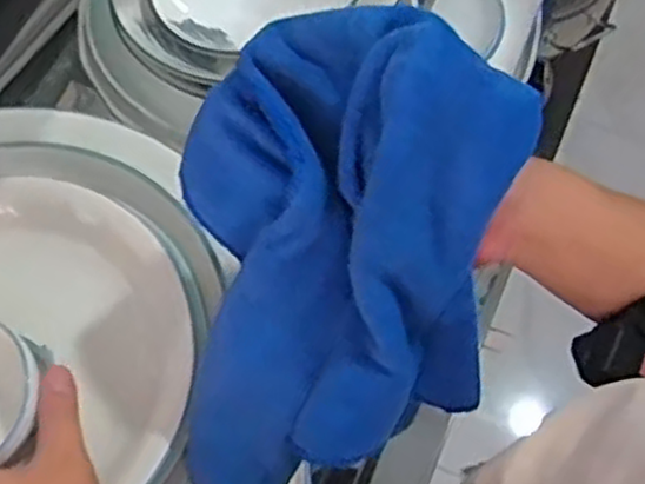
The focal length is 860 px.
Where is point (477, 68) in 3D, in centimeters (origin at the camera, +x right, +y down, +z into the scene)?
(6.5, -7.2, 35.7)

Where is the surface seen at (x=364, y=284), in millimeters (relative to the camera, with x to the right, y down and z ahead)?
(20, 20, 400)

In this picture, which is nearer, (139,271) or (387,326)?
(387,326)

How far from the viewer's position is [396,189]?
1.225 feet

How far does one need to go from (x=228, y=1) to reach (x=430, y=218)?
14.43 inches

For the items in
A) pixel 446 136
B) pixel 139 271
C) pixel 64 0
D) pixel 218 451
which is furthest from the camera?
pixel 64 0

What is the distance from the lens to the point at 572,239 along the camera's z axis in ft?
1.435

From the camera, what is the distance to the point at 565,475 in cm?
36.6

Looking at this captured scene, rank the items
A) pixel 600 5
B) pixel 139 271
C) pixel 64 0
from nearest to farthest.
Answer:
pixel 139 271
pixel 64 0
pixel 600 5

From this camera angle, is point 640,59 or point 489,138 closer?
point 489,138

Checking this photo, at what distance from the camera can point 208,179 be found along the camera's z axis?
1.408 ft

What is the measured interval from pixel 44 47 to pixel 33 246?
0.839ft

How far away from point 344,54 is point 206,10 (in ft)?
1.055

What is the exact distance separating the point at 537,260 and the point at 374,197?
0.386 feet

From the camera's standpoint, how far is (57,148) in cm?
58.8

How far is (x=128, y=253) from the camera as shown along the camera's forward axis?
22.17 inches

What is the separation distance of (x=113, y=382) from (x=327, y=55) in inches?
10.74

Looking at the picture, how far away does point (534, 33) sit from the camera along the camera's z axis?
1.092 meters

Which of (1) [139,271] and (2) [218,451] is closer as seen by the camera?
(2) [218,451]

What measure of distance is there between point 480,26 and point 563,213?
73.0cm

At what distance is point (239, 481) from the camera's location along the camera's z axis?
48.7cm

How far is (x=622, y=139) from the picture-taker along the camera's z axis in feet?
6.025

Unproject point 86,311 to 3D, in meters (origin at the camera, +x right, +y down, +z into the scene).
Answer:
(-0.155, 0.046, 0.568)
